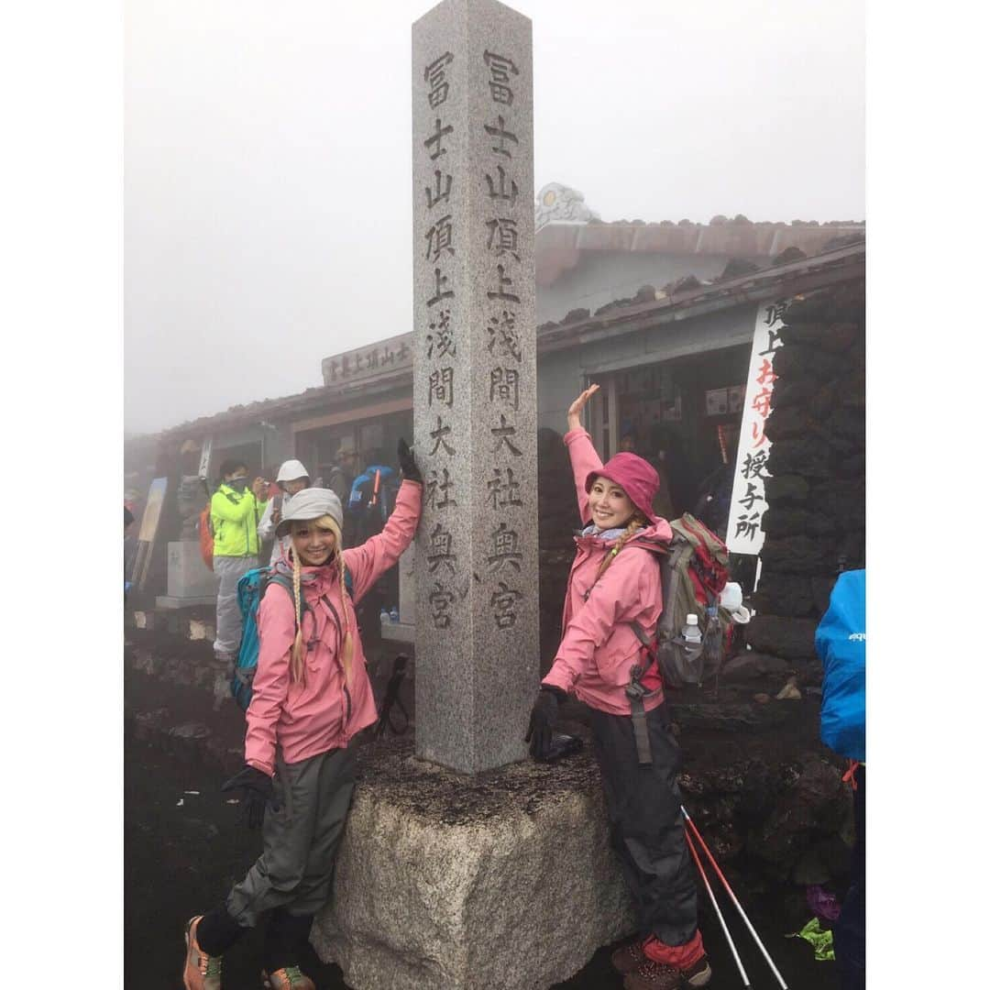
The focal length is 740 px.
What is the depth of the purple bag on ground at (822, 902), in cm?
321.9
